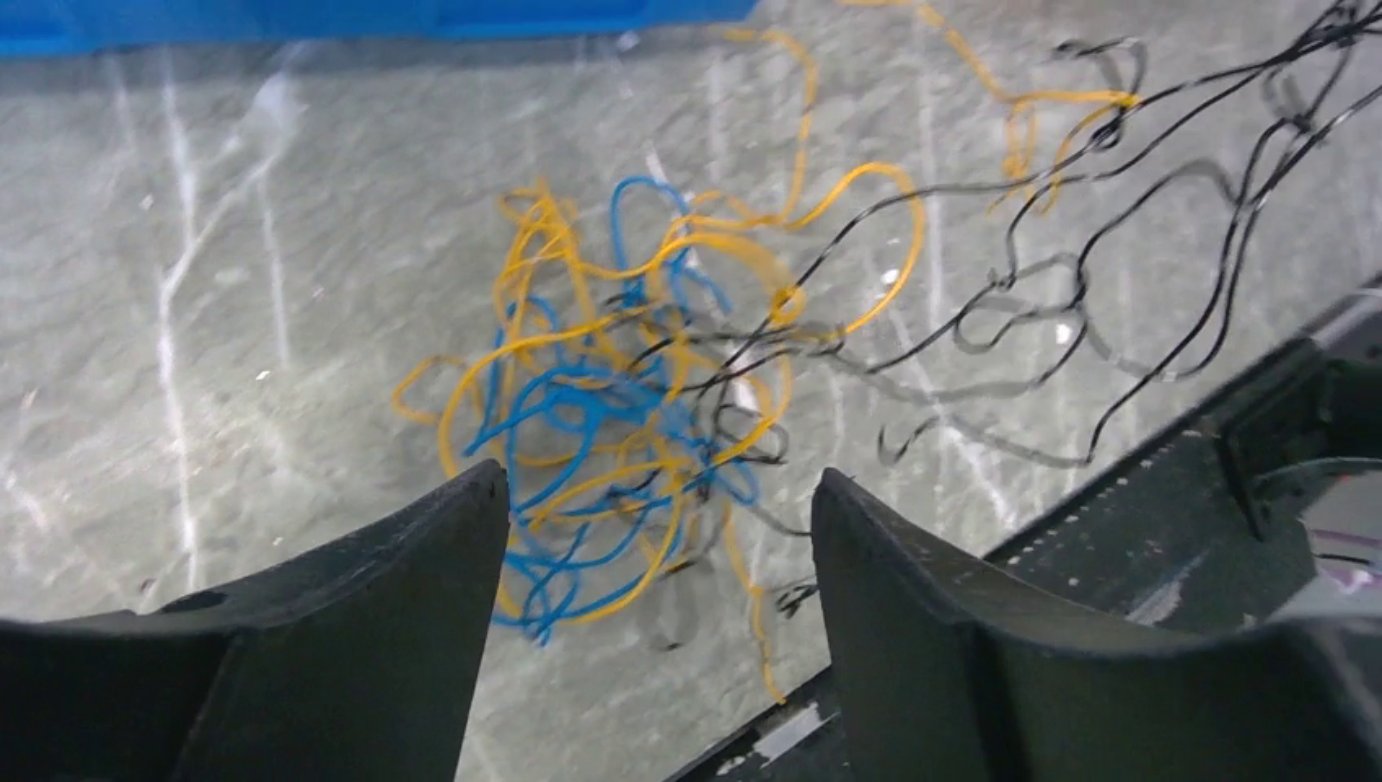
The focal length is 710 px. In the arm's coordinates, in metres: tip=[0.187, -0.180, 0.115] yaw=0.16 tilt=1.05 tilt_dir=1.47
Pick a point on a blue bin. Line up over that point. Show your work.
Blue bin: at (79, 33)
Spot straight below the gripper: (550, 472)
Gap right in the picture ≈ -0.130 m
Gap up in the picture ≈ 0.107 m
Picture right, in the arm's axes = (cos(yaw), sin(yaw)) = (cos(0.16), sin(0.16)) = (0.987, 0.159)
Picture up, in the arm's axes = (-sin(yaw), cos(yaw)) = (-0.159, 0.987)
Move = gap right · picture right + gap up · picture up = -0.130 · (0.987, 0.159) + 0.107 · (-0.159, 0.987) = (-0.145, 0.085) m
New position = tip + move = (0.187, -0.180) + (-0.145, 0.085) = (0.042, -0.095) m
Length of the move = √((-0.145)² + 0.085²) = 0.168 m
Lined up before the move (within 0.02 m)? 0.168 ≥ 0.02, so no
